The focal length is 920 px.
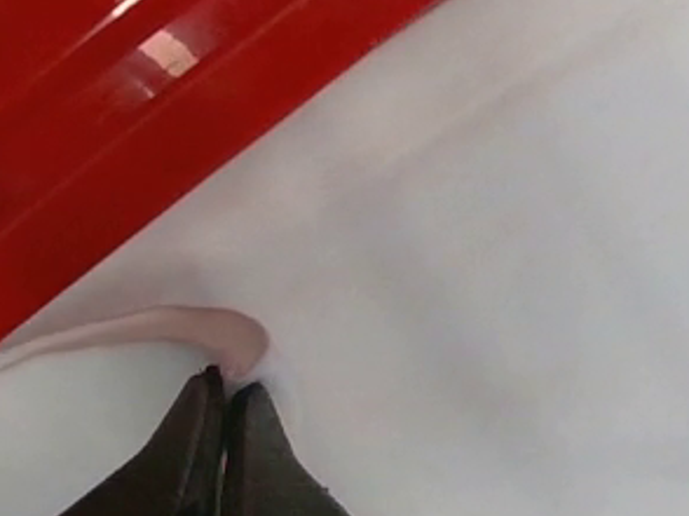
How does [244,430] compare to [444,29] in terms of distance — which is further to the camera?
[444,29]

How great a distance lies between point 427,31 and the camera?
0.705 feet

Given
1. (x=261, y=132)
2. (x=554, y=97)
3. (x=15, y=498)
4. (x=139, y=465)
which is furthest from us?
(x=554, y=97)

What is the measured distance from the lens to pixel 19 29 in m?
0.18

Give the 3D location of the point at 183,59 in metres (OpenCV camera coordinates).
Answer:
(-0.023, -0.028, 0.130)

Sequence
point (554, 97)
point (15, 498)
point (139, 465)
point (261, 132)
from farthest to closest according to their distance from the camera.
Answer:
point (554, 97)
point (15, 498)
point (261, 132)
point (139, 465)

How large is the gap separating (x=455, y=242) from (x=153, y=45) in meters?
0.09

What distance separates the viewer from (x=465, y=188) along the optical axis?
228 mm

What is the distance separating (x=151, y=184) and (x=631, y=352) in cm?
17.1

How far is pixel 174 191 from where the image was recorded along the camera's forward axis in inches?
5.05

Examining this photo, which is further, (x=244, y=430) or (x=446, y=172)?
(x=446, y=172)

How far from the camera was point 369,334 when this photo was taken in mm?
230

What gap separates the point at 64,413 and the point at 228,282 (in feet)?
0.16

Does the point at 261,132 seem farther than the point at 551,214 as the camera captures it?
No

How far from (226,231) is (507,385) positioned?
0.290 feet

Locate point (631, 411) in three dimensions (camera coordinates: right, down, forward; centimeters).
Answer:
(8.0, 4.3, 26.2)

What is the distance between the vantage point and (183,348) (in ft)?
0.70

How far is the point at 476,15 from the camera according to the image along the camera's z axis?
217 millimetres

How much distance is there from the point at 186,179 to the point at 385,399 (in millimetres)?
122

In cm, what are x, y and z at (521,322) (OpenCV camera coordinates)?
(4.6, 1.7, 24.3)

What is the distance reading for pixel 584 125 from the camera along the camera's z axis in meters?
0.23

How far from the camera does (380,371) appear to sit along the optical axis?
0.767ft
